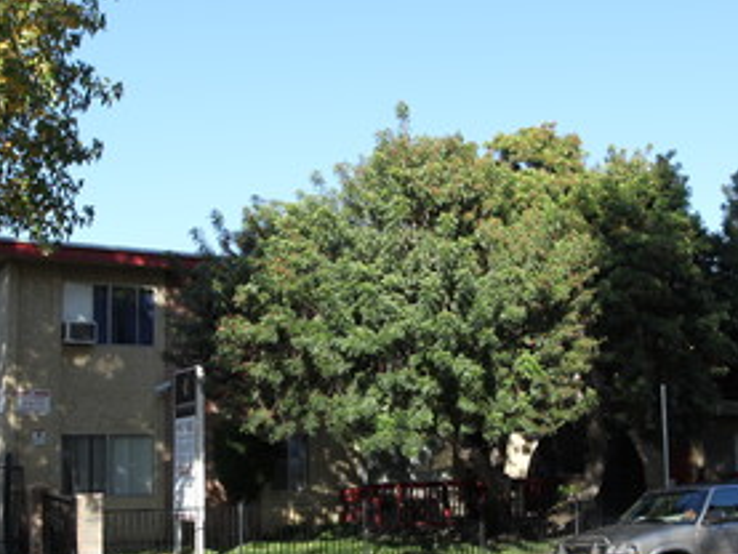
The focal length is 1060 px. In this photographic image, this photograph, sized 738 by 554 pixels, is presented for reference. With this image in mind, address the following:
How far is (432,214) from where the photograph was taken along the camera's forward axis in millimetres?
18194

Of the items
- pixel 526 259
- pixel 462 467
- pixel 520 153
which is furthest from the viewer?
pixel 520 153

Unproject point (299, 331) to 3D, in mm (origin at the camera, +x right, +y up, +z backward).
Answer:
(-1112, -899, -17157)

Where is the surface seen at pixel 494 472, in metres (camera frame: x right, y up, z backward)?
(2.44, -3.81, -20.31)

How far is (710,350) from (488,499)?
207 inches

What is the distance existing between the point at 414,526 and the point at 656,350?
20.3 ft

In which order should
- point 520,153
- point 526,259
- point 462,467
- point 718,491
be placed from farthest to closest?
point 520,153
point 462,467
point 526,259
point 718,491

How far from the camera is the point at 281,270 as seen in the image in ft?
58.8

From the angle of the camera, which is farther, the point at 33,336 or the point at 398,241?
the point at 33,336

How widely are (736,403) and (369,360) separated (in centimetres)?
1581

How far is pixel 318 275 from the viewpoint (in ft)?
56.7

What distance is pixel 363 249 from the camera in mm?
16886

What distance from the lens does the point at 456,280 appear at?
15698mm

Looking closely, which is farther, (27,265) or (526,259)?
(27,265)

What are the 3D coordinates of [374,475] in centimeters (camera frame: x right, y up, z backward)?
(13, -448, -2357)

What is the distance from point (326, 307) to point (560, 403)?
4.17 m

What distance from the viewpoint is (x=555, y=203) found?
68.2 ft

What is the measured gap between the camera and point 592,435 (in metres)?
21.0

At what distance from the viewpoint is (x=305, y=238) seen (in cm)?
1845

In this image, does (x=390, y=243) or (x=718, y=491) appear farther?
(x=390, y=243)

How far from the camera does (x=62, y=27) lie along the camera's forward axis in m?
14.8

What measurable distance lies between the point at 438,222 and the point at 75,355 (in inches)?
351

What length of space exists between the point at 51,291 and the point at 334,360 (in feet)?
27.6
